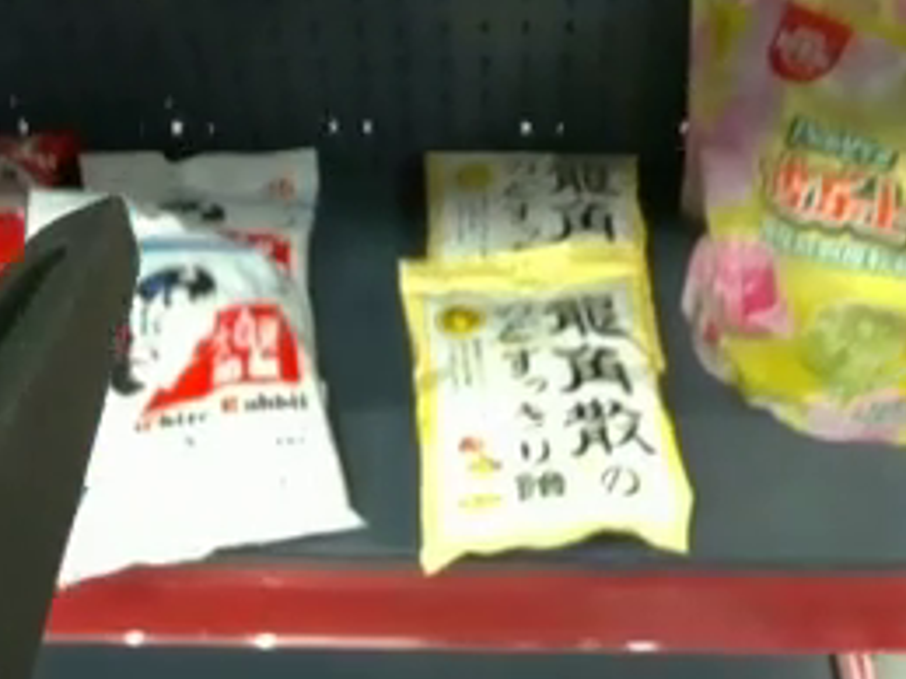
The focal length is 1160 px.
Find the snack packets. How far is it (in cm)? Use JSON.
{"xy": [543, 390], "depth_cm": 49.1}
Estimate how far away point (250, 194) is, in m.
0.576
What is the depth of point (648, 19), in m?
0.552
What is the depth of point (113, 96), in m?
0.584
